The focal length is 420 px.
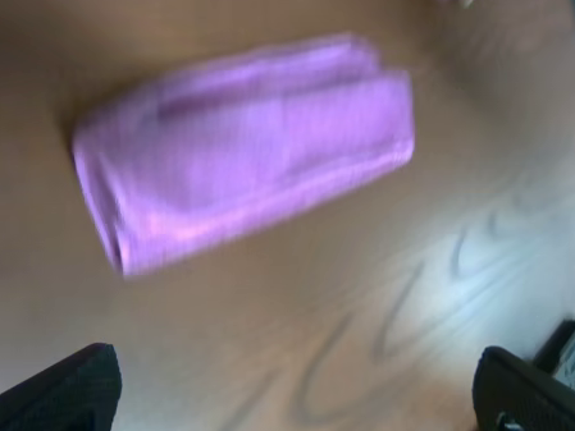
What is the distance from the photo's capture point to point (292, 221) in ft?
1.111

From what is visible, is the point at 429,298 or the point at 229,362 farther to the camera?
the point at 429,298

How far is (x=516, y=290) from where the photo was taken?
519 millimetres

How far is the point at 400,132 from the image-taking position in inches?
15.18

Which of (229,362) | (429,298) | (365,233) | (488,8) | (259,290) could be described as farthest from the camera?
(488,8)

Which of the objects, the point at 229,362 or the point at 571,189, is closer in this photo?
the point at 229,362

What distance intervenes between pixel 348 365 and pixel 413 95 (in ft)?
0.948

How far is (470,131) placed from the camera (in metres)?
0.505

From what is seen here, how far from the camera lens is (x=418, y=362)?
0.401 m

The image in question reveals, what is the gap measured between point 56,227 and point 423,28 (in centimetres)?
43.4

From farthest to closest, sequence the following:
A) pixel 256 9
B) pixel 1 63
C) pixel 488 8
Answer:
pixel 488 8 > pixel 256 9 > pixel 1 63

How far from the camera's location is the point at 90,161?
0.250 m

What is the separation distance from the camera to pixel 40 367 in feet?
0.756

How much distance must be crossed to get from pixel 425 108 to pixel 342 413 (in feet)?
1.071

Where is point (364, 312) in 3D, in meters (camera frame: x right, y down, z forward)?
(0.068, 0.087, 0.369)

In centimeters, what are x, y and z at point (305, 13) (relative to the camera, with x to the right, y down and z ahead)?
(1.6, -18.3, 37.7)

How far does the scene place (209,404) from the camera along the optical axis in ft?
0.916

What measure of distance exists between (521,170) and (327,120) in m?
0.363

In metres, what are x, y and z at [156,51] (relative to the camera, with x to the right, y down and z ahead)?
(-0.092, -0.116, 0.294)

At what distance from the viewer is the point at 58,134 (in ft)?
0.826

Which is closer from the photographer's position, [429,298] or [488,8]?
[429,298]

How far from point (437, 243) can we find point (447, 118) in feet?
0.495

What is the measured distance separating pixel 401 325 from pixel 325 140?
0.190 m
